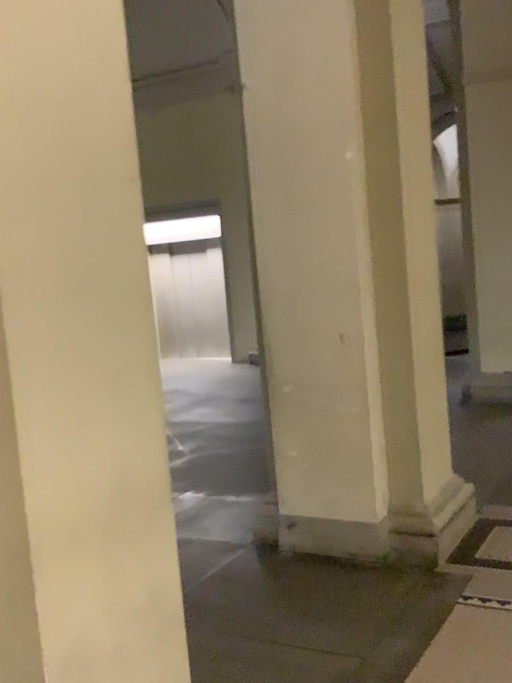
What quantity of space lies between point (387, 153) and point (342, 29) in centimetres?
62

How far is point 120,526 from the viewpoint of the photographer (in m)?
2.04

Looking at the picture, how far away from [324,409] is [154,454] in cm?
206

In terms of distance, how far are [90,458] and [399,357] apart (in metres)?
2.54

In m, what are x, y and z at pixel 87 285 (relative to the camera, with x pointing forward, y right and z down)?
(1.97, -0.41, -0.14)

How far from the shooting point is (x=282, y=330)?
13.6ft

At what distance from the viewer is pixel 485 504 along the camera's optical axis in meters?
4.72

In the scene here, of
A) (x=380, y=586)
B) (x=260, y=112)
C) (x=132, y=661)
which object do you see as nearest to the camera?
(x=132, y=661)

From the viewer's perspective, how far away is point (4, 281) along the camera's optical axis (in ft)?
5.64

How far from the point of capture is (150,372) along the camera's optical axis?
2159 millimetres

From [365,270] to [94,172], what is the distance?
7.23 ft

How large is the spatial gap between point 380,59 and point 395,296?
1.16 metres

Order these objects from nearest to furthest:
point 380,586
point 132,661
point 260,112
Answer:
1. point 132,661
2. point 380,586
3. point 260,112

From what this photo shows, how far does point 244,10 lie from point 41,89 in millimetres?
2477

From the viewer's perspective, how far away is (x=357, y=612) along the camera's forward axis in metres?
3.53

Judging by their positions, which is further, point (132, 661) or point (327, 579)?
point (327, 579)

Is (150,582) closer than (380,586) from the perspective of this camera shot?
Yes

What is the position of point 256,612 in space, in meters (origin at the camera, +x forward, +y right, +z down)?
(3.63, 0.00, 1.22)

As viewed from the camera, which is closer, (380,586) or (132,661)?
(132,661)

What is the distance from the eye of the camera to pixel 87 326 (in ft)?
6.43

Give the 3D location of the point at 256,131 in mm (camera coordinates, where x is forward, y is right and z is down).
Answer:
(4081, 1, -1057)

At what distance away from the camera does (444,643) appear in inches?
123

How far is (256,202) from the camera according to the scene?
13.6ft
